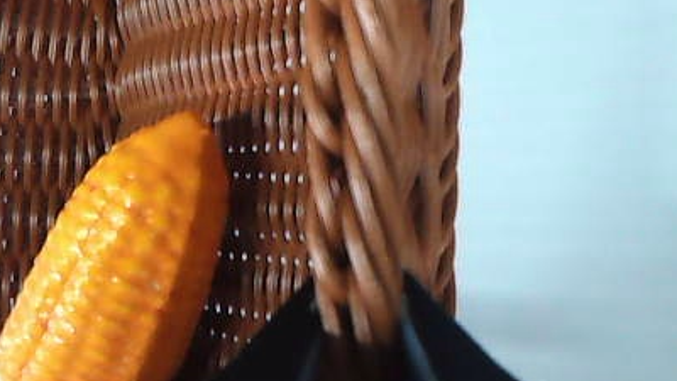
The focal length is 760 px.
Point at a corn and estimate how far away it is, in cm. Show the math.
Location: (97, 334)
Edges: (36, 260), (192, 334)
Size in the image = √((192 − 36)² + (334 − 260)²) = 173 px
True size ≈ 4.4 cm
Distance from the camera = focal length × true size / size in the image = 760 × 4.4 / 173 = 19.3 cm
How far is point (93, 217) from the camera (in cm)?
19.2
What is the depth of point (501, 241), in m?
0.316
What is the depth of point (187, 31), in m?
0.231
